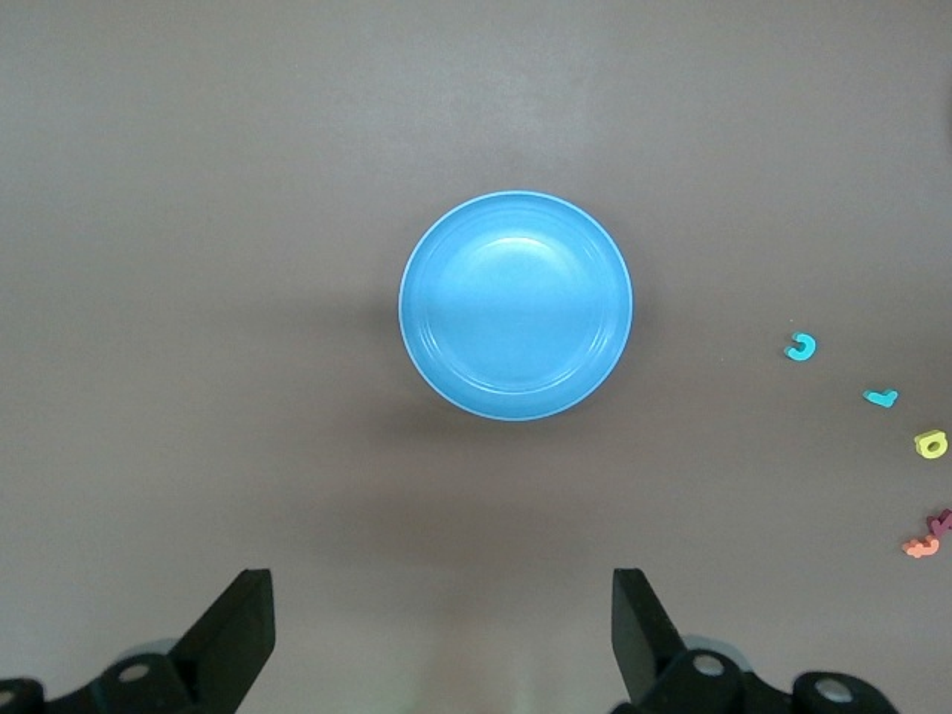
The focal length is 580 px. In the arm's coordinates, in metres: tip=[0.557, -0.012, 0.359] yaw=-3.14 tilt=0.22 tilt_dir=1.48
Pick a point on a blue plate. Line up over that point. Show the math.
Blue plate: pixel (516, 304)
Where the gripper would land: (476, 309)
Gap right in the picture ≈ 0.035 m
Gap up in the picture ≈ 0.004 m
Picture right, in the arm's axes = (cos(yaw), sin(yaw)) = (cos(-3.14), sin(-3.14)) = (-1.000, -0.002)
Picture up, in the arm's axes = (-sin(yaw), cos(yaw)) = (0.002, -1.000)
Move = gap right * picture right + gap up * picture up = 0.035 * (-1.000, -0.002) + 0.004 * (0.002, -1.000) = (-0.035, -0.004) m
Target = tip + move = (0.557, -0.012) + (-0.035, -0.004) = (0.522, -0.016) m
Length of the move = sqrt((-0.035)^2 + (-0.004)^2) = 0.035 m
Lined up before the move (within 0.02 m)? 0.035 >= 0.02, so no
